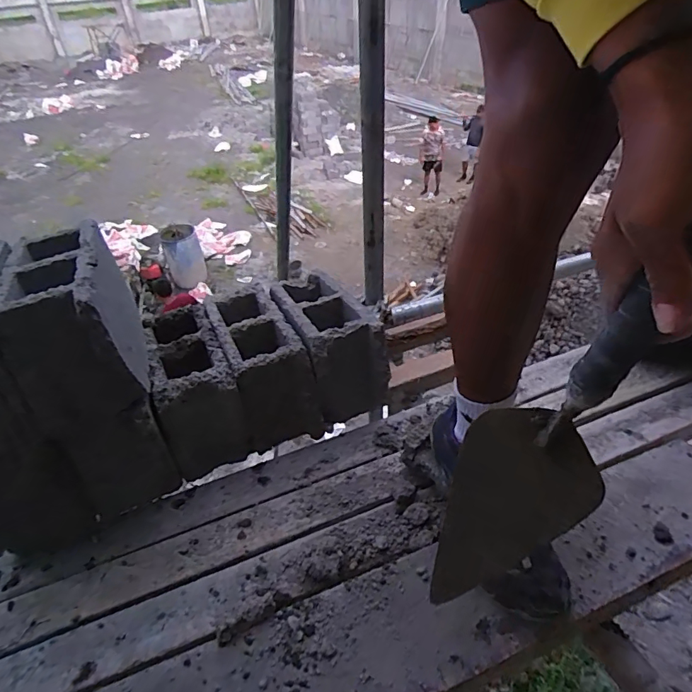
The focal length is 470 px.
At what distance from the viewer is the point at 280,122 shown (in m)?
1.209

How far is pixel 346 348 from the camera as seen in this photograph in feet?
2.549

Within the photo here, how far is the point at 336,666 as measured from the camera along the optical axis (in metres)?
0.536

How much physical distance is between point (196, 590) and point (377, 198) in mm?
791

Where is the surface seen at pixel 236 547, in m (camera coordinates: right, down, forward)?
(-0.157, 0.289, 0.673)

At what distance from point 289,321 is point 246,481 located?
27.8cm

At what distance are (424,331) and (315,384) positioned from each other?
1.307 ft

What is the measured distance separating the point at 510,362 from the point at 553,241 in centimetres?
14.9

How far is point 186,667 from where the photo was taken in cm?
54.2

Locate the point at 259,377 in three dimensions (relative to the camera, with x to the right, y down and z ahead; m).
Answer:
(-0.136, 0.050, 0.736)

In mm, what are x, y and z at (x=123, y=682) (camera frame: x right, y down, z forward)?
(-253, 383, 536)

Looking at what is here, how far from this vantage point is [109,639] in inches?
22.87

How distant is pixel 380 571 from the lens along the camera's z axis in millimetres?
620

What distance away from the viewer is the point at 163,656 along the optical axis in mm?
559

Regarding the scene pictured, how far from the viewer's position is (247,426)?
0.774 metres

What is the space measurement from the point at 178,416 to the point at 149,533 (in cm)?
17.6

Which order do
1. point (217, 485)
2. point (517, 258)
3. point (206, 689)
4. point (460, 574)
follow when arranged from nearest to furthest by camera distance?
point (460, 574) < point (517, 258) < point (206, 689) < point (217, 485)

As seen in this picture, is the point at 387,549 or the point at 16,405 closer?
the point at 16,405

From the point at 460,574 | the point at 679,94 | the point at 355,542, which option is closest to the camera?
the point at 679,94

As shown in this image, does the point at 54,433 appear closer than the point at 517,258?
No

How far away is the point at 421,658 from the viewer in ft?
1.767

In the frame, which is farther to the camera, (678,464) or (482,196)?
(678,464)

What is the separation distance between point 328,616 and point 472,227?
0.484 m
